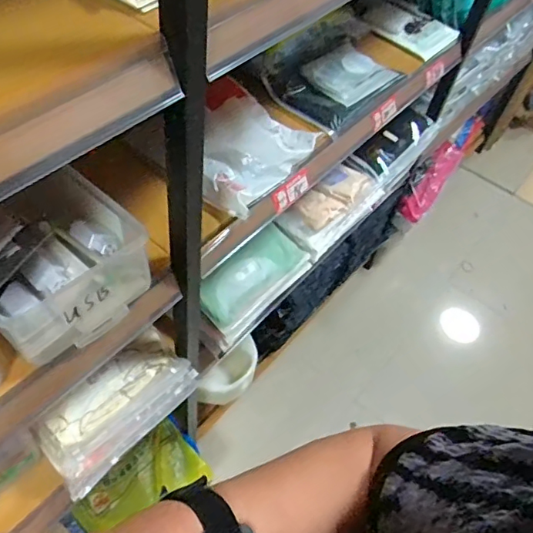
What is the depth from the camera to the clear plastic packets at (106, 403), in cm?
88.1
